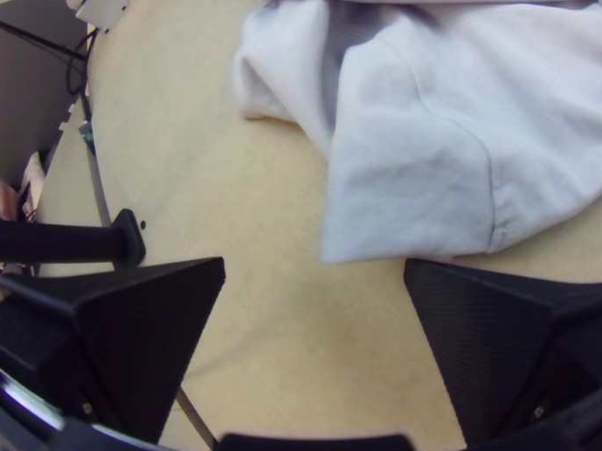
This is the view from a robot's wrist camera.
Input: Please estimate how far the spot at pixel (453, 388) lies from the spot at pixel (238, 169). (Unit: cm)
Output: 15cm.
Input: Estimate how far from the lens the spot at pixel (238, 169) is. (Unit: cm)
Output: 17cm.
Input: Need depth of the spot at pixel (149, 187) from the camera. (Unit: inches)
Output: 8in.
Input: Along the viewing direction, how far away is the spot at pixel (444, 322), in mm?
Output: 81mm.
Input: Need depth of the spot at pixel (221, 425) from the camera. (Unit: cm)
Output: 18cm.
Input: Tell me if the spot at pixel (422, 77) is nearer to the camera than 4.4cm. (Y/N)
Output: N.
